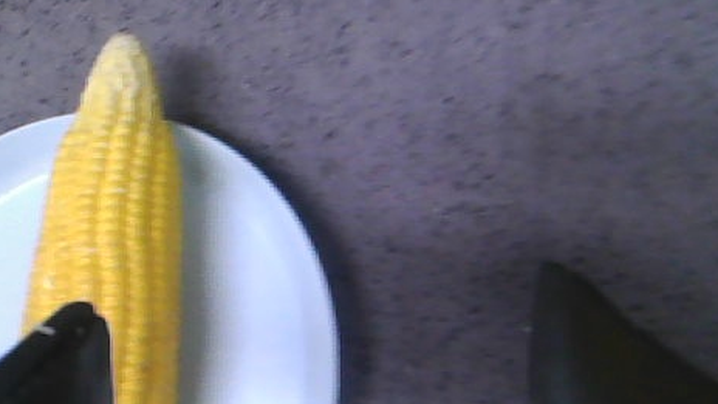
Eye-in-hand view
Would a sideways shift to the camera's left take the gripper away from or toward the corn?
Toward.
From the camera's view, which way should the gripper move to get away from the corn: right or left?
Right.
